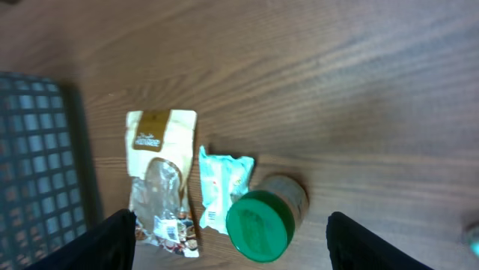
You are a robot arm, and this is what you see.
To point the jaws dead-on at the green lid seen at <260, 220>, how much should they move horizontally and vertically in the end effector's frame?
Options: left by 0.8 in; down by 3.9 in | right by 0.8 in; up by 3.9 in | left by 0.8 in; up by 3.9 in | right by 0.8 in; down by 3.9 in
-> right by 0.8 in; down by 3.9 in
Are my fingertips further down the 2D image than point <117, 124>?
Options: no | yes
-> yes
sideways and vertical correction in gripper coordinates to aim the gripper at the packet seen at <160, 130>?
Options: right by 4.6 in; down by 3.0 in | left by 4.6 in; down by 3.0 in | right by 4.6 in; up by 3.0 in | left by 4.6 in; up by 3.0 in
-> left by 4.6 in; down by 3.0 in
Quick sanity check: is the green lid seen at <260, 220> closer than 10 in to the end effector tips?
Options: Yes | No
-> Yes
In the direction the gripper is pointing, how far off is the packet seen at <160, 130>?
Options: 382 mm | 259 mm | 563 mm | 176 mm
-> 259 mm
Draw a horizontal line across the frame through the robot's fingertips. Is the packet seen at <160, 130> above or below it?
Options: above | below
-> above
